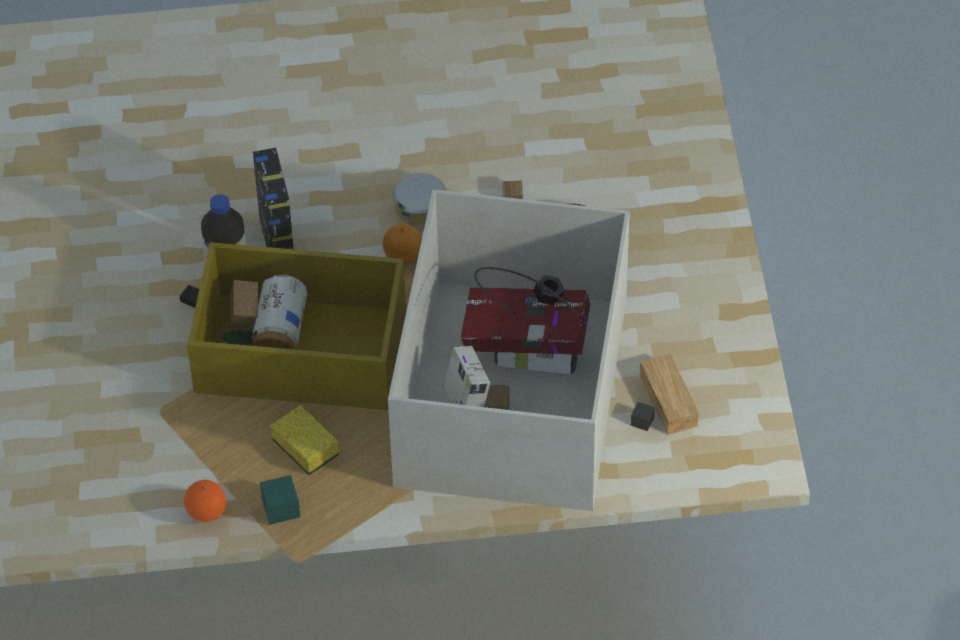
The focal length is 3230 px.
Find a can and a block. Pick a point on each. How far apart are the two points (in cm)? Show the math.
Can: pixel (415, 196), depth ~ 512.4 cm
Block: pixel (669, 394), depth ~ 487.7 cm
Gap across the image ~ 49.6 cm
Depth gap = 512.4 - 487.7 = 24.7 cm
Straight-line distance = sqrt(gap across the image**2 + depth gap**2) = sqrt(49.6**2 + 24.7**2) = 55.4 cm
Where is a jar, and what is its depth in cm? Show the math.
Pixel: (280, 313)
Edge pixels: (258, 308), (302, 316)
Span in the image = sqrt((302 - 258)**2 + (316 - 308)**2) = 45 px
Physical span ~ 6.8 cm
Depth = focal length * physical span / span in the image = 3230 * 6.8 / 45 = 488.1 cm
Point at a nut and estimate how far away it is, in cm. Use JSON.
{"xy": [550, 284], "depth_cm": 487.4}
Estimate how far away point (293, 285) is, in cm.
492.8
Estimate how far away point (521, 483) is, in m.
4.760
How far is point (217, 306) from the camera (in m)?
5.029
